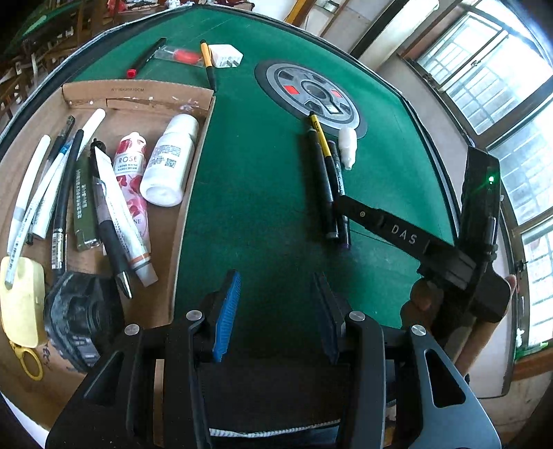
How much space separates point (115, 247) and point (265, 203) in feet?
0.433

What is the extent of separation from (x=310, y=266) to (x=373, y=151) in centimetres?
24.8

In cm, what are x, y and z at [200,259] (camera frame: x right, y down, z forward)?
(-5.5, 2.4, 15.5)

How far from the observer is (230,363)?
13.3cm

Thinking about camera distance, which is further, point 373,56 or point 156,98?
point 373,56

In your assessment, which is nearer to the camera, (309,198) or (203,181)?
(203,181)

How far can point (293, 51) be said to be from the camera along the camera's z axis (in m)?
0.385

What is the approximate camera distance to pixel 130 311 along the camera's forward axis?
11.2cm

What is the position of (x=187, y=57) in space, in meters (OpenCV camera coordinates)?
(-0.131, -0.258, 0.229)

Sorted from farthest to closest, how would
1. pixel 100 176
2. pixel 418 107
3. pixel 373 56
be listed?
1. pixel 373 56
2. pixel 418 107
3. pixel 100 176

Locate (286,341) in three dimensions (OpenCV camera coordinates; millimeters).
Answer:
(11, 94, 156)

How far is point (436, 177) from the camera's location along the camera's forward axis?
432 millimetres

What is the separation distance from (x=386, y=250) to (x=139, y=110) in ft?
1.095

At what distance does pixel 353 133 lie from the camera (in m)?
0.264

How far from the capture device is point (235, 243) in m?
0.171

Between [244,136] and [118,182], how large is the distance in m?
0.141

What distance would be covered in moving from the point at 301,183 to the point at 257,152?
0.058m

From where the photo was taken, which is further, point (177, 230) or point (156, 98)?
point (156, 98)

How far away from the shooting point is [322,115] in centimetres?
29.5

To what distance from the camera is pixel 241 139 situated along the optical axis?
0.214m

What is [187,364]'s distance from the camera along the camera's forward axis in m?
0.053

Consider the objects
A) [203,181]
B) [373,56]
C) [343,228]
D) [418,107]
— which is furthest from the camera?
[373,56]

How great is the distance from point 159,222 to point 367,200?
241 mm
